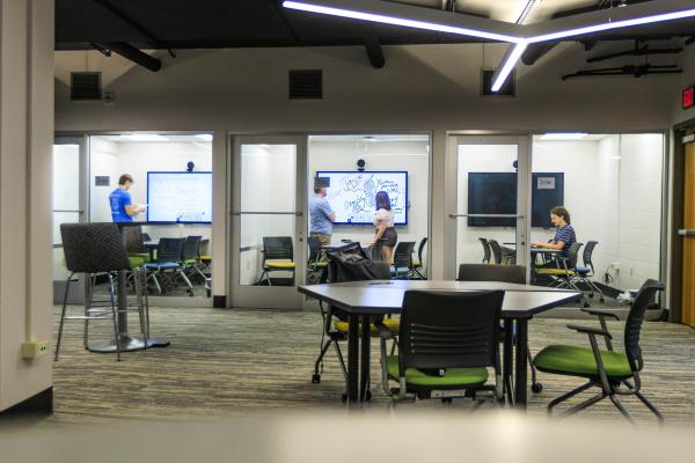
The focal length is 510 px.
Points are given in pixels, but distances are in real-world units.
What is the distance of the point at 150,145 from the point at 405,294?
8.14 metres

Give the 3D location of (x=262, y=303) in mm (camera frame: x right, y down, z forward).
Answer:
(-1082, 920, 6527)

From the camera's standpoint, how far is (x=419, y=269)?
26.9 ft

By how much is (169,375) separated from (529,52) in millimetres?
5015

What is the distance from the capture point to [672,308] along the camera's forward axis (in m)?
5.93

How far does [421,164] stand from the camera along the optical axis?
920 cm

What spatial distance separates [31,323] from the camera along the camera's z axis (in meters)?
2.87

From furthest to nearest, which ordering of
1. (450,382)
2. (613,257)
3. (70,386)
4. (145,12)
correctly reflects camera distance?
(613,257), (145,12), (70,386), (450,382)

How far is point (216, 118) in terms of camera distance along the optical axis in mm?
6395

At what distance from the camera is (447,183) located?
6.19m

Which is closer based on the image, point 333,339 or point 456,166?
point 333,339

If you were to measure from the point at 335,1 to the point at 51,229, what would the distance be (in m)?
2.22

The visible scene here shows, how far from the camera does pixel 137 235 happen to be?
478cm

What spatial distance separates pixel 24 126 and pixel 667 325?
630 centimetres

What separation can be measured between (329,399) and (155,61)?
495cm

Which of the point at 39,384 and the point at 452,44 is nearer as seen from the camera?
the point at 39,384

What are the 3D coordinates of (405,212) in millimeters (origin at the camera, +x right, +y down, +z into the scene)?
(1052, -344, 9234)

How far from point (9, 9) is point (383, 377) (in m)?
2.69

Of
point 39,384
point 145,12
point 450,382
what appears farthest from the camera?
point 145,12

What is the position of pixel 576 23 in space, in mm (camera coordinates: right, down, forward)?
(1458, -1325, 3271)

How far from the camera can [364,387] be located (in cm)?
287

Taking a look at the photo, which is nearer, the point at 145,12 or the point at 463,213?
the point at 145,12

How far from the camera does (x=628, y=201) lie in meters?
7.39
